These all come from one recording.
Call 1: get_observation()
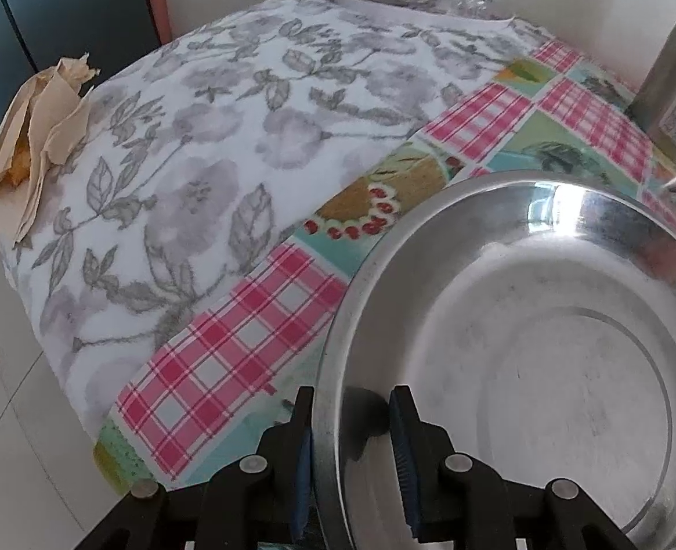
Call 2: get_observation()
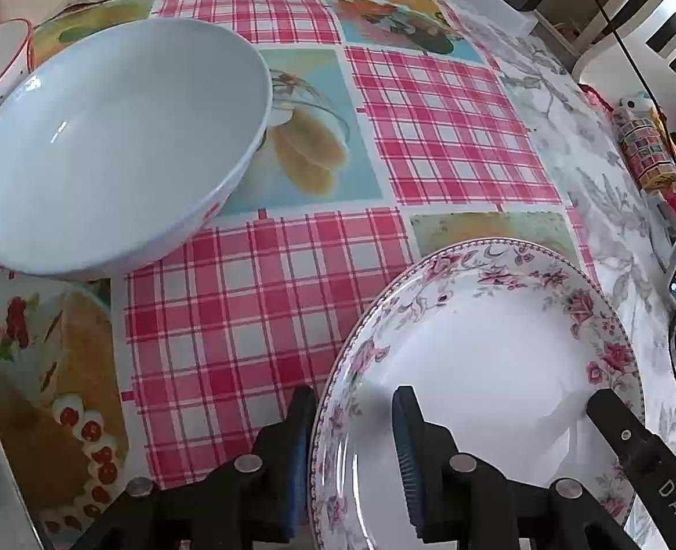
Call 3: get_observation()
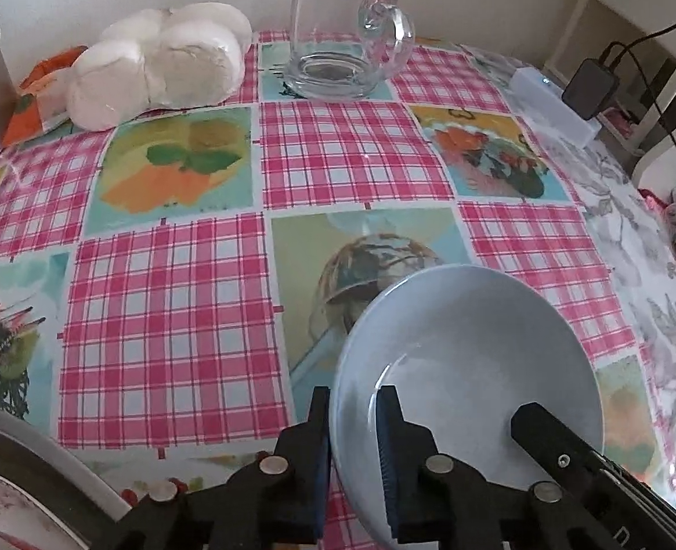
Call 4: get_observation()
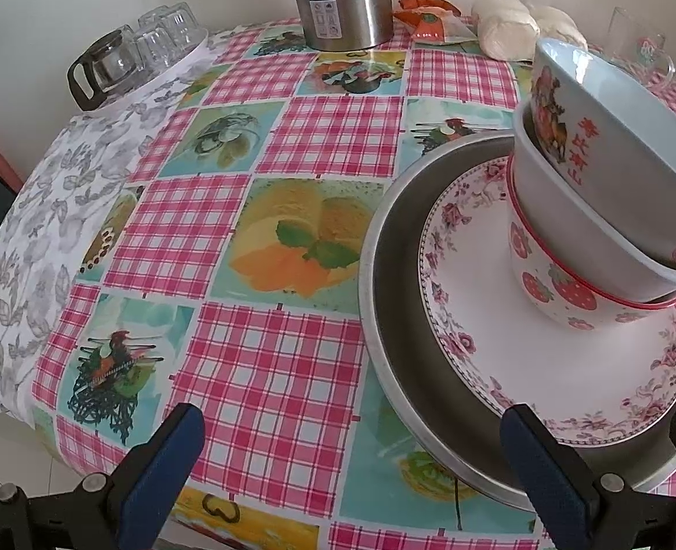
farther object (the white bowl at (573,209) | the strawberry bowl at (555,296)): the strawberry bowl
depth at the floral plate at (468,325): 17.6 cm
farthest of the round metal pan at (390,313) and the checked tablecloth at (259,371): the checked tablecloth
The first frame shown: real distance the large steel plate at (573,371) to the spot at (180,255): 20.3 cm
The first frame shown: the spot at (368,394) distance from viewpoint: 11.5 cm
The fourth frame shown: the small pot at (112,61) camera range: 43.8 cm
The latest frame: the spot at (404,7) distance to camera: 39.9 cm
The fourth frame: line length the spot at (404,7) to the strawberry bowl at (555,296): 47.2 cm
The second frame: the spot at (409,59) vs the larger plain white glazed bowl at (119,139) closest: the larger plain white glazed bowl at (119,139)
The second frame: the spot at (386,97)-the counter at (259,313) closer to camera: the counter at (259,313)
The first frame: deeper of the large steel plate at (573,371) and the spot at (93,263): the spot at (93,263)
